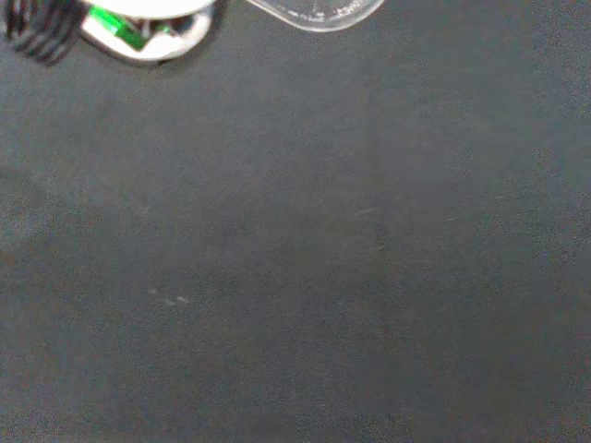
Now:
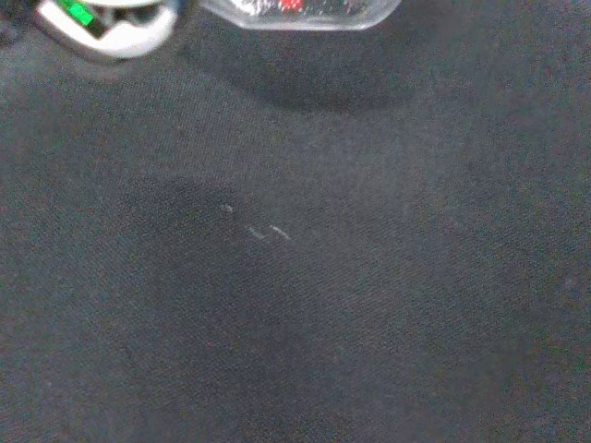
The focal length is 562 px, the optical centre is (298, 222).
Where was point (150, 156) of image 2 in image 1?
[107, 269]
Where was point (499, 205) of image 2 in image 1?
[304, 267]
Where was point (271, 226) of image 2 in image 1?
[179, 297]
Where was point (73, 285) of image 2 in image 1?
[75, 347]
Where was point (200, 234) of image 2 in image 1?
[140, 309]
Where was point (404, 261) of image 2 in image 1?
[254, 306]
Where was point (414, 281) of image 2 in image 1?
[259, 317]
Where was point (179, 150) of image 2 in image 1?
[123, 263]
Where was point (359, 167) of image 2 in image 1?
[225, 257]
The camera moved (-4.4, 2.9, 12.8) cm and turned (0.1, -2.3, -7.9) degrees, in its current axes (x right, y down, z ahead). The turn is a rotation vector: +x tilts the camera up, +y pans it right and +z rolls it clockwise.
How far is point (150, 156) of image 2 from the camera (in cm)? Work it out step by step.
Same point in image 1: (107, 269)
Lens distortion: small
Without the rotation = (107, 269) rotated by (-0.1, 2.3, 7.9) degrees = (127, 245)
Parallax in y = 245 - 156 = 89 px
Pixels from centre = 245 - 222 = 23 px
Depth = (focal length * move down - pixels from centre * move ahead) / parallax = (562 * 2.9 - 23 * 12.8) / 89 = (1629.8 - 294.4) / 89 = 1335.4 / 89 = 15.0 cm
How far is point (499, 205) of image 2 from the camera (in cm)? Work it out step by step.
Same point in image 1: (304, 267)
Lens distortion: small
Without the rotation = (304, 267) rotated by (-0.1, 2.3, 7.9) degrees = (320, 270)
Parallax in x = 320 - 499 = -179 px
Pixels from centre = 320 - 298 = 22 px
Depth = (focal length * move right - pixels from centre * move ahead) / parallax = (562 * (-4.4) - 22 * 12.8) / (-179) = (-2472.8 - 281.6) / (-179) = -2754.4 / (-179) = 15.4 cm
